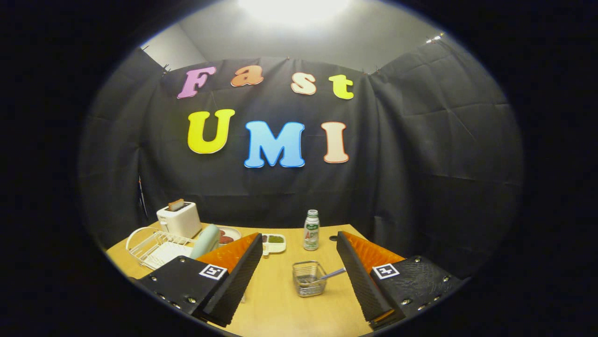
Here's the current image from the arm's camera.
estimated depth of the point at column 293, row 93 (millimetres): 868
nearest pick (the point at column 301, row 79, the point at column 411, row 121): point at column 411, row 121
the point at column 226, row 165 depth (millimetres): 795
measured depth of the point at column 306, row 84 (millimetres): 884
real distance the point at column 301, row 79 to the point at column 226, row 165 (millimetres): 824
